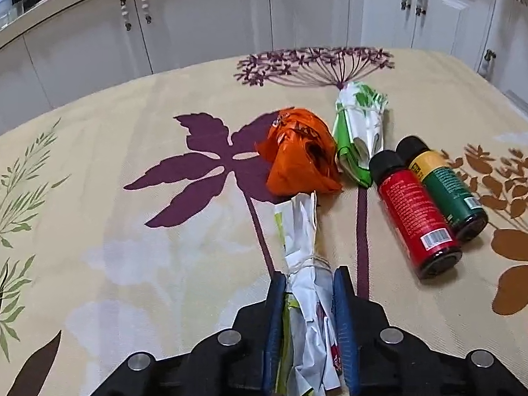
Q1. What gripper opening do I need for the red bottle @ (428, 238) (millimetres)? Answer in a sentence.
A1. The estimated width of the red bottle @ (428, 238) is 22 millimetres.

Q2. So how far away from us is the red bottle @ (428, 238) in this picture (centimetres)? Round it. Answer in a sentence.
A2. The distance between the lens and the red bottle @ (428, 238) is 12 centimetres.

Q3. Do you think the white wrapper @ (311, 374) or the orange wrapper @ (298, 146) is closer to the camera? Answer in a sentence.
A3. Comparing the white wrapper @ (311, 374) with the orange wrapper @ (298, 146), the nearer to the camera is the white wrapper.

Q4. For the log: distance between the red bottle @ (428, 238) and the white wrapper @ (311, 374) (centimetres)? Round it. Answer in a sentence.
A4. The Euclidean distance from the red bottle @ (428, 238) to the white wrapper @ (311, 374) measures 7 centimetres.

